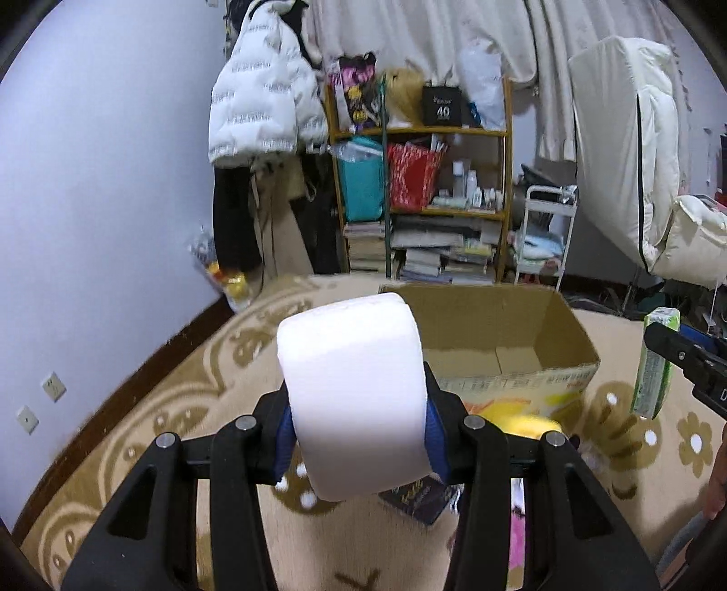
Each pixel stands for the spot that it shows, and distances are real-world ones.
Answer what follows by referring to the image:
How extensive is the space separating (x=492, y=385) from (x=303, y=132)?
98.4cm

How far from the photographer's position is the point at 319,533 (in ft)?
0.653

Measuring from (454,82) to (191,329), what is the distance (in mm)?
1564

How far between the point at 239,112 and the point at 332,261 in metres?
0.783

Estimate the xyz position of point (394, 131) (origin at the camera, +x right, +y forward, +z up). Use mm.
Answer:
(132, 916, 622)

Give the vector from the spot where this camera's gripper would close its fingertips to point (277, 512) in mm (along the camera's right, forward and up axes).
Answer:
(-84, 86, -187)

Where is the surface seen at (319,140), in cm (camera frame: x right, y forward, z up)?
(-15.0, 92.3, 58.2)

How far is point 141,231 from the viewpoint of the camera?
831 millimetres

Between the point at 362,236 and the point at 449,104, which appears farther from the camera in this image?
the point at 362,236

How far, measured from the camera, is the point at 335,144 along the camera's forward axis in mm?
974

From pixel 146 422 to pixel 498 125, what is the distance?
4.128 ft

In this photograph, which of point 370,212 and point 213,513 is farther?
point 370,212

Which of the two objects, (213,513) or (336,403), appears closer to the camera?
(213,513)

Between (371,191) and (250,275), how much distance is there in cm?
62.1

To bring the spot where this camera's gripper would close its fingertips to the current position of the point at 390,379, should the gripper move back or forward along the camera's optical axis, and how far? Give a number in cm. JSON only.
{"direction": "back", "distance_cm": 4.0}

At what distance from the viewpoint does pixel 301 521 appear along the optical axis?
0.689 feet

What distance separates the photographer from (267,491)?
23.6 centimetres

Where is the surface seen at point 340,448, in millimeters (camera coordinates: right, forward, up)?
(-7, 88, -53)

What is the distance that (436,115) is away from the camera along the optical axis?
84.8 cm

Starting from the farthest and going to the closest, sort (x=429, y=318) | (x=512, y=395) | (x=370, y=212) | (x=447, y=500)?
(x=370, y=212) > (x=429, y=318) > (x=512, y=395) > (x=447, y=500)

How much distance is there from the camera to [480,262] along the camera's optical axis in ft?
3.591

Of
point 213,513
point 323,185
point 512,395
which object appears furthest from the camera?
point 323,185

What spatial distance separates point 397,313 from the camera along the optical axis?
0.097m

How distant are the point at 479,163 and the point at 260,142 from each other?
906 mm

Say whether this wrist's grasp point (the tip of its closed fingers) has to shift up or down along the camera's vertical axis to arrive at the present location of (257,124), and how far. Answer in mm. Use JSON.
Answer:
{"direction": "up", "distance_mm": 563}

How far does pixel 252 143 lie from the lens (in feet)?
2.320

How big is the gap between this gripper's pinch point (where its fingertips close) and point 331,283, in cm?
49.9
